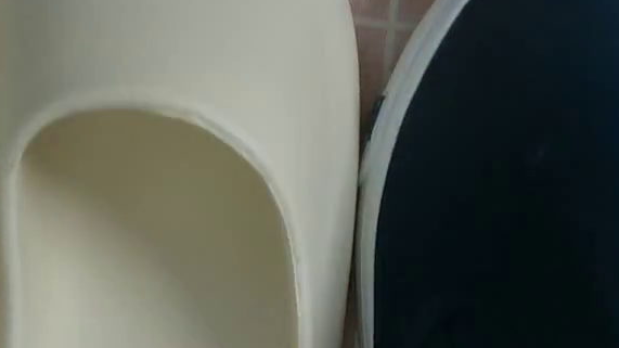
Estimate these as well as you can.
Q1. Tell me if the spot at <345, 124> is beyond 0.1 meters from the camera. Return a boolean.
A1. True

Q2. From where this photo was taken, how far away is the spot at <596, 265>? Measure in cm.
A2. 27.7 centimeters

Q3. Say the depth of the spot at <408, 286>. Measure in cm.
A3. 27.8 centimeters

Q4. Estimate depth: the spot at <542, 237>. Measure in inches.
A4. 10.9 inches

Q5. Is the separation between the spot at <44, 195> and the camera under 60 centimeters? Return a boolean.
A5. True

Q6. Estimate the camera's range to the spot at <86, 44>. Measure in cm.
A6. 23.6 centimeters

